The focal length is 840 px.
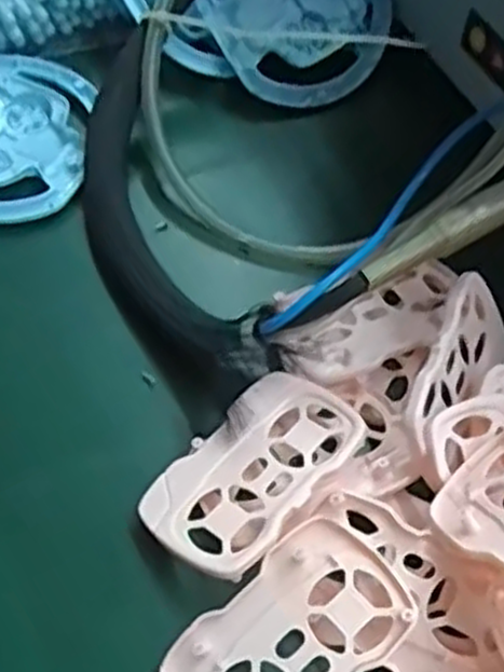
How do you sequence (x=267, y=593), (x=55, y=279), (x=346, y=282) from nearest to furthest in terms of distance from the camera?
1. (x=267, y=593)
2. (x=346, y=282)
3. (x=55, y=279)

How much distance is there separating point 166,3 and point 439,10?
0.140m

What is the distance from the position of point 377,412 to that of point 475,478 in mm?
66

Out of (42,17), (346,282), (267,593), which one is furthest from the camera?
(42,17)

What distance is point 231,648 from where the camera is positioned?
286mm

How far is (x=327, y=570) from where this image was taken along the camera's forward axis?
0.965 feet

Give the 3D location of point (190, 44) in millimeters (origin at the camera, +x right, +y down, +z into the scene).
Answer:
(-32, -148, 459)

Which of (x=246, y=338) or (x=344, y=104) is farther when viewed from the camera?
(x=344, y=104)

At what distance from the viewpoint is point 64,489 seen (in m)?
0.354

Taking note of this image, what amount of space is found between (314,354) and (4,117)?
0.690ft

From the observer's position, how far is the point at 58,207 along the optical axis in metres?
0.413

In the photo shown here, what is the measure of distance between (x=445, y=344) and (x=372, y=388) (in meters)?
0.039

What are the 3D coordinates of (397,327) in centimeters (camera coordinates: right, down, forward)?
(6.3, -0.3, 37.0)

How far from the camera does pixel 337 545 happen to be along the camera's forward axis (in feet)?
0.979

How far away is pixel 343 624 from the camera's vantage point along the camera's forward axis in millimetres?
285

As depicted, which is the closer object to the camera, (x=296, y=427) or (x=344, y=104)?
(x=296, y=427)

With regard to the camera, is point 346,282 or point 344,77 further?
point 344,77

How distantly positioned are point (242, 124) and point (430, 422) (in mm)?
224

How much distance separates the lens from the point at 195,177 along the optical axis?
440 mm

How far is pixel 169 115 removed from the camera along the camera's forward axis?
479mm

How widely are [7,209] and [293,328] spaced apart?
15.7cm

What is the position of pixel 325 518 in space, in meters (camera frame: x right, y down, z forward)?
(0.027, 0.067, 0.300)

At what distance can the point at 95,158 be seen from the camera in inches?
16.76
